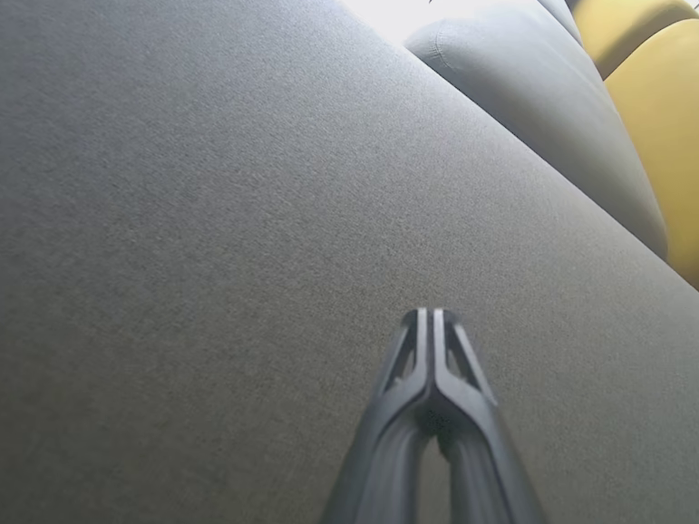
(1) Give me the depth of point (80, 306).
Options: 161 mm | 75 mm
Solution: 161 mm
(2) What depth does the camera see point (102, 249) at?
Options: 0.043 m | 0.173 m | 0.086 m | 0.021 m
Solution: 0.173 m
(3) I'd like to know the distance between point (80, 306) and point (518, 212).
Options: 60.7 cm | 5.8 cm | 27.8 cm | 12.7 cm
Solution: 27.8 cm
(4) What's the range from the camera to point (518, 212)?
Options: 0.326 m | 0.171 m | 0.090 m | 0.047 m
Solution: 0.326 m
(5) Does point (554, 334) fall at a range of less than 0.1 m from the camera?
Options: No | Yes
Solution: No
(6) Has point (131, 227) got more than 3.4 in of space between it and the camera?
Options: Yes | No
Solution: Yes
